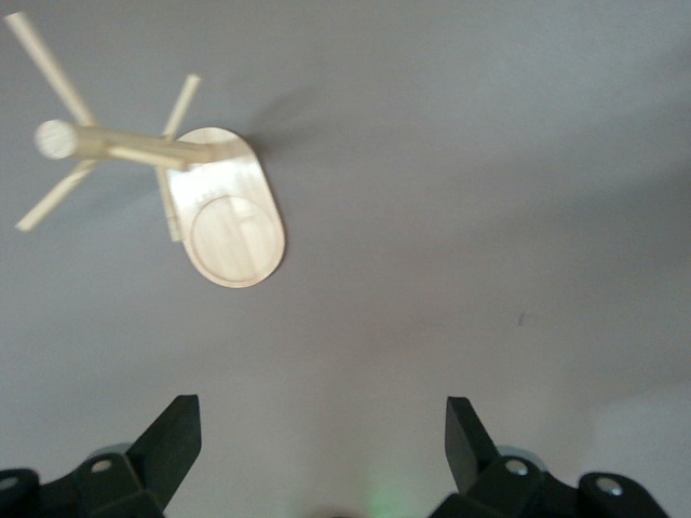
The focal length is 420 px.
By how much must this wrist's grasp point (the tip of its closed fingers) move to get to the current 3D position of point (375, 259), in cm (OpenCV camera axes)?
(4.7, -6.8, 42.6)

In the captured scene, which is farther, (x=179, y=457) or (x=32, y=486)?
(x=179, y=457)

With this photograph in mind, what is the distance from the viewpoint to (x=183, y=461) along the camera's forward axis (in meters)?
0.13

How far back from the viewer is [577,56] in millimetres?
532

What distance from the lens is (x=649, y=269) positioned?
0.59m

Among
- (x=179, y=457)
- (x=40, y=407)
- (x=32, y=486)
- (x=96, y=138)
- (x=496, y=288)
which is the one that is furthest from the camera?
(x=40, y=407)

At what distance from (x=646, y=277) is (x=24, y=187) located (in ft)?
2.90

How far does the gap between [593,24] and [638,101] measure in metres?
0.12

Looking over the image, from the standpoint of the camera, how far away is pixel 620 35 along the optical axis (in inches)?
20.69

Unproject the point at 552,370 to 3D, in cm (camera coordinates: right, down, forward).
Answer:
(30.5, 16.1, 62.4)

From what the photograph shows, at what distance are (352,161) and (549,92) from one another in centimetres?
27.1

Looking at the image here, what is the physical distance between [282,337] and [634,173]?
1.771ft

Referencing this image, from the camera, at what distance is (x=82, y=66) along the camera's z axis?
21.31 inches

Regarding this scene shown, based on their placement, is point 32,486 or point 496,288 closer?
point 32,486

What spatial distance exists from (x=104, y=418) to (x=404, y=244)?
539mm

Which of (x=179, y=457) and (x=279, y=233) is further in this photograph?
(x=279, y=233)

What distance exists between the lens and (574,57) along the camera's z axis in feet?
1.75

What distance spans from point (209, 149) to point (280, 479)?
1.705 feet

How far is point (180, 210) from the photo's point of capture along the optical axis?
568 millimetres

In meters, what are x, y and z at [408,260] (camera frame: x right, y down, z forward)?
(0.084, -0.004, 0.591)

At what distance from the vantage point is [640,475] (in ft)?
2.18

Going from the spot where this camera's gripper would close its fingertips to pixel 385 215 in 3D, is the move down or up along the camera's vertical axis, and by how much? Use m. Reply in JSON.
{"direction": "up", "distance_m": 0.129}

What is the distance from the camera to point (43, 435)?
659 millimetres

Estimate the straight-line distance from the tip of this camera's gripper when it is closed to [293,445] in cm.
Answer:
54.8

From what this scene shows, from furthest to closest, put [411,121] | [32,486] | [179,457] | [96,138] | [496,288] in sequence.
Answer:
[496,288], [411,121], [96,138], [179,457], [32,486]

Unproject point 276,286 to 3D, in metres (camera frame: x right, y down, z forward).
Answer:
(-0.103, 0.033, 0.601)

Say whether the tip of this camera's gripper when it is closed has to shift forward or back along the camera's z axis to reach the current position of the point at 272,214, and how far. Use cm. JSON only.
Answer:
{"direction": "forward", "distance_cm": 40.4}
